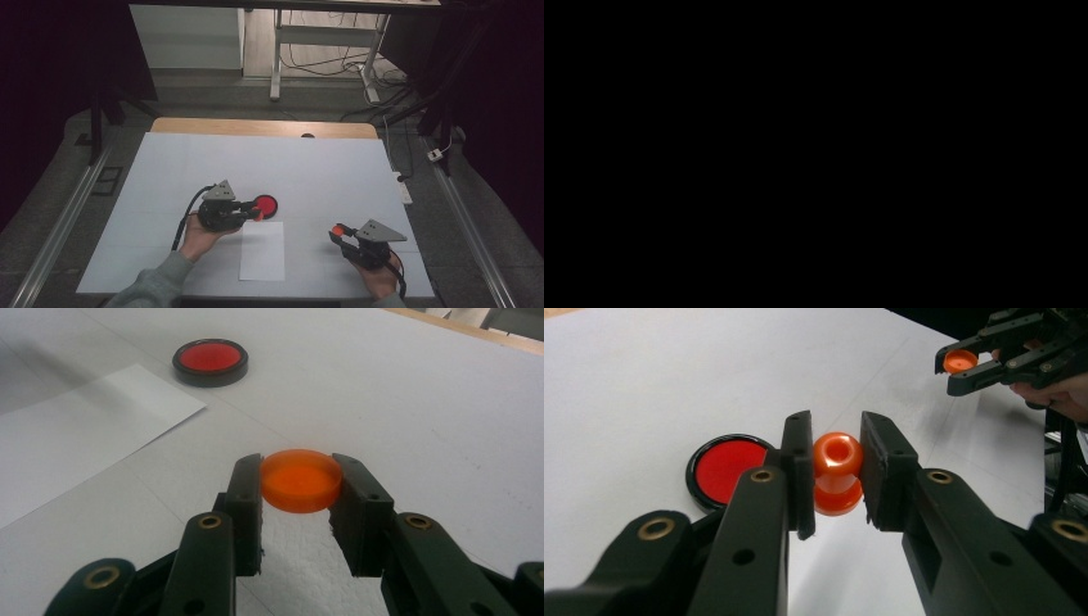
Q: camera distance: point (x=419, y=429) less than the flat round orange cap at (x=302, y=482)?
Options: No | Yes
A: No
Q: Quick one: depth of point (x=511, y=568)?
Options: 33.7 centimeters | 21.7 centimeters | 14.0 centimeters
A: 14.0 centimeters
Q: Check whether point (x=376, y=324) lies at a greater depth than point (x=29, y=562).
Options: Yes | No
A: Yes
